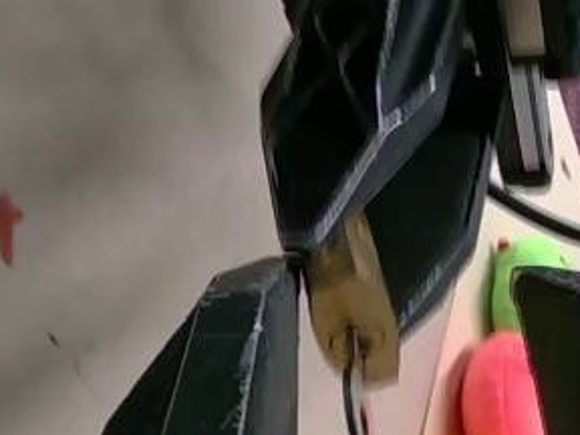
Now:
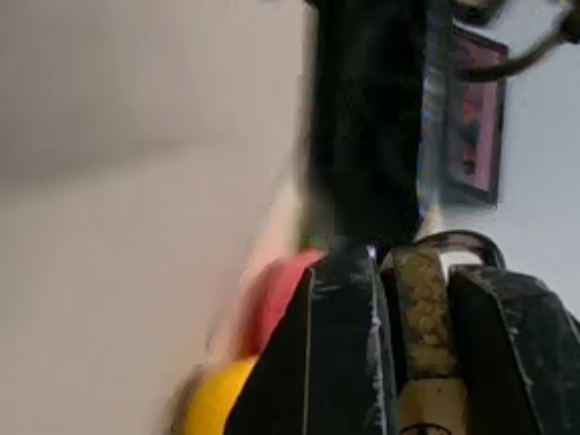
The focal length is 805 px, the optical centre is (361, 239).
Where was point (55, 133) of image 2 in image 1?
hidden
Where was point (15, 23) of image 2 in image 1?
[218, 193]
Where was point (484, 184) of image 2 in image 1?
out of view
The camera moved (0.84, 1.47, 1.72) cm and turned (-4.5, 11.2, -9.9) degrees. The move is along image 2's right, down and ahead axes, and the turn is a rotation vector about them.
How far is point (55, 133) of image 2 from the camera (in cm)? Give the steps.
In image 1: hidden, so can't triangulate
Depth ≈ 24.4 cm
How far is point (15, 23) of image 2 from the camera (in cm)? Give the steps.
In image 1: (218, 193)
Lens distortion: small
Without the rotation = (218, 193) rotated by (4.5, -11.2, 9.9) degrees = (63, 85)
Disparity in y = 85 - 23 = 62 px
Pixels from centre = 85 - 239 = -154 px
Depth = (focal length * move down - pixels from centre * move ahead) / disparity = (805 * 1.47 - (-154) * 1.72) / 62 = (1183.35 - (-264.88)) / 62 = 1448.23 / 62 = 23.4 cm
